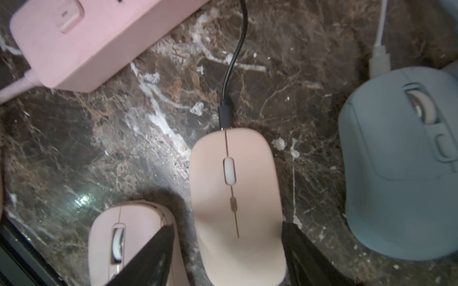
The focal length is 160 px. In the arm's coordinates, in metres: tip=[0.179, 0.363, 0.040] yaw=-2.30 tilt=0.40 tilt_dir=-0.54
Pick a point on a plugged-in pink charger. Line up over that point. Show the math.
Plugged-in pink charger: at (78, 40)
Where the gripper would land: (229, 229)
Offset right in the picture: about -0.088 m
Offset up in the picture: about 0.104 m
Picture right, in the arm's axes = (cos(yaw), sin(yaw)) = (cos(-2.30), sin(-2.30)) = (-0.666, -0.746)
Picture up, in the arm's axes = (-sin(yaw), cos(yaw)) = (0.746, -0.666)
Move = offset right * picture right + offset up * picture up = -0.088 * (-0.666, -0.746) + 0.104 * (0.746, -0.666) = (0.136, -0.004) m
New position = tip + move = (0.179, 0.363) + (0.136, -0.004) = (0.315, 0.359) m
Distance to move = sqrt(0.136^2 + (-0.004)^2) = 0.136 m
Lined up already (within 0.02 m)? 0.136 >= 0.02, so no
